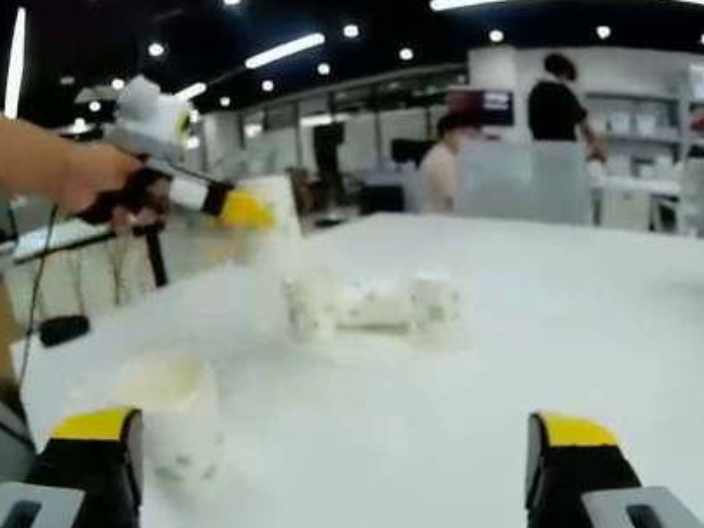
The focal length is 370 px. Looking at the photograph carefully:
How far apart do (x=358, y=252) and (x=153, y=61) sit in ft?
16.743

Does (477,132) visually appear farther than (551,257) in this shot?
Yes

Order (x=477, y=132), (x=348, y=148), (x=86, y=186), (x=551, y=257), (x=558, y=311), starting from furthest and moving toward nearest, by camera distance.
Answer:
1. (x=348, y=148)
2. (x=477, y=132)
3. (x=551, y=257)
4. (x=558, y=311)
5. (x=86, y=186)

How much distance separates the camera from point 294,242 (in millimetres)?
353

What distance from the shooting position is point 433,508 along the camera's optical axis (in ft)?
0.661

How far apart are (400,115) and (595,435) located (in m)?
5.431

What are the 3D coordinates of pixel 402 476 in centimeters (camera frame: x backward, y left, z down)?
(-23.3, -3.8, 15.3)

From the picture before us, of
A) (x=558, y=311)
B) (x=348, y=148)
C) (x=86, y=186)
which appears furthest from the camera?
(x=348, y=148)

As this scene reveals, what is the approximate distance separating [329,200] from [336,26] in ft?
7.954

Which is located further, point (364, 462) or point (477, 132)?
point (477, 132)

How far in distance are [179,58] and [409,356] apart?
5.465m

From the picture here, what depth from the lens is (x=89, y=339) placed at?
1.494ft

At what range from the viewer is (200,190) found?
0.979 feet

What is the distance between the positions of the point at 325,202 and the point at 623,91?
4458 mm

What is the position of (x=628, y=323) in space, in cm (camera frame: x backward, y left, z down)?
(-39.1, -37.4, 8.3)

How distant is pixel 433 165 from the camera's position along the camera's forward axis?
2376mm

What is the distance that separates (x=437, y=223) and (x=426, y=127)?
438.3 centimetres

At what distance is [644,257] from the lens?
630 mm

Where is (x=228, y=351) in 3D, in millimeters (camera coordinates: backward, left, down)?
(-429, 151, 109)

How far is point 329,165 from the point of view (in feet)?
16.332

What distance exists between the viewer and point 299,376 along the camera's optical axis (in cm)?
37.5

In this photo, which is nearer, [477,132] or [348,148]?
[477,132]

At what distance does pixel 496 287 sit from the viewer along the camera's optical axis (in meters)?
0.574
